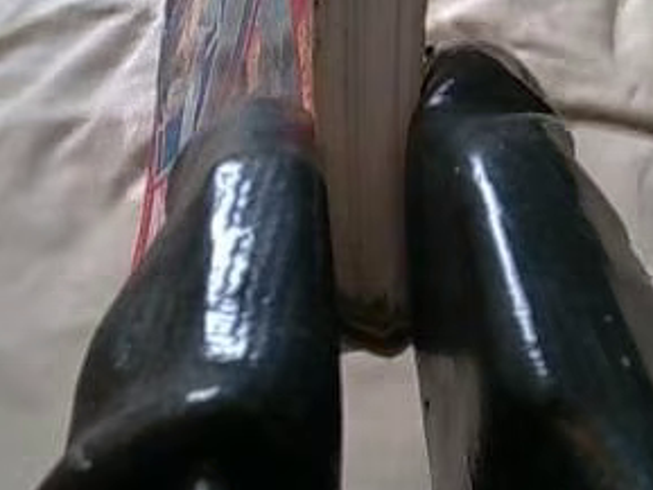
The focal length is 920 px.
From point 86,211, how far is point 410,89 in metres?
0.392

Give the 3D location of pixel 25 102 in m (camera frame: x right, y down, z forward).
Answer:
(-0.172, -0.081, 0.519)

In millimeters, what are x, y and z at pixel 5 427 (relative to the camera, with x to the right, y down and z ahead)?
(-133, 76, 378)

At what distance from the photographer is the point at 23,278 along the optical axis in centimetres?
43.0

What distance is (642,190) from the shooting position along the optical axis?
0.385 metres

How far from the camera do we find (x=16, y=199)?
467mm

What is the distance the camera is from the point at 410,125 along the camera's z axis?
8.1 centimetres

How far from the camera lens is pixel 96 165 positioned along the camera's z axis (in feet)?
1.545

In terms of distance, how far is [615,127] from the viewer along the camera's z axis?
414mm

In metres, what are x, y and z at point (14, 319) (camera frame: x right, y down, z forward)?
(-0.142, 0.034, 0.415)

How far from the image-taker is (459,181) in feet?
0.230

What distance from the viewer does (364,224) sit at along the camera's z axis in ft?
0.267

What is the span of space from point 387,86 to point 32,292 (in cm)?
37.4

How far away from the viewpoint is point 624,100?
423 millimetres
